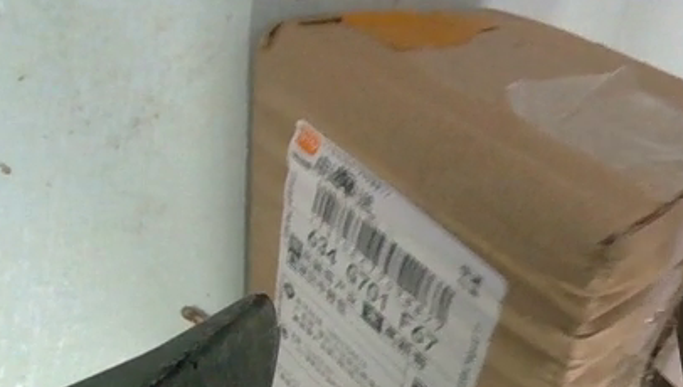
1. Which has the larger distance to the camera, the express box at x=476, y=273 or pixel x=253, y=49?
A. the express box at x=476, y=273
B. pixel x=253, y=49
B.
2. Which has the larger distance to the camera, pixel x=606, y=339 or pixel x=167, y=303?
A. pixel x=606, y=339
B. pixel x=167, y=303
B.
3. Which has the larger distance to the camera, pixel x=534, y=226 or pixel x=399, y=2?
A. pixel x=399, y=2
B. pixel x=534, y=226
A.
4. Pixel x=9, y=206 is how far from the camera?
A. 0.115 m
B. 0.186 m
B.
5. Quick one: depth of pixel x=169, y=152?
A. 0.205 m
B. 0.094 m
A.
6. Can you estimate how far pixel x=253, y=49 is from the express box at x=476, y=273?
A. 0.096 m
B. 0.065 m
A.
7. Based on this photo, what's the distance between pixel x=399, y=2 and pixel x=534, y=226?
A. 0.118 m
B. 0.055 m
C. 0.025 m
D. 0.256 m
A.
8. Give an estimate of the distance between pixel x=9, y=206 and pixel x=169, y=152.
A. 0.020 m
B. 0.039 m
B.
